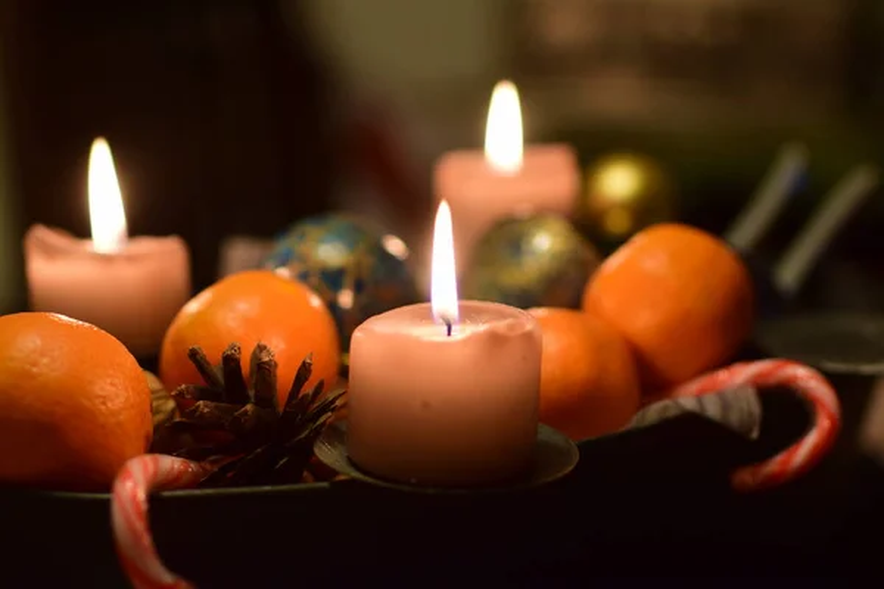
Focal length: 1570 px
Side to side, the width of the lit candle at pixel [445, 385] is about 5.7cm.
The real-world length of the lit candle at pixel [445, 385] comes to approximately 8.5cm.
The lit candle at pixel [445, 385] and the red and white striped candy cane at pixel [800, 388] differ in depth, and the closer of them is the lit candle.
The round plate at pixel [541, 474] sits 48.6cm from the camera.
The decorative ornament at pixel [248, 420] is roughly 5.3cm across.
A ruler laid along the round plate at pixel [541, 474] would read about 8.2cm.
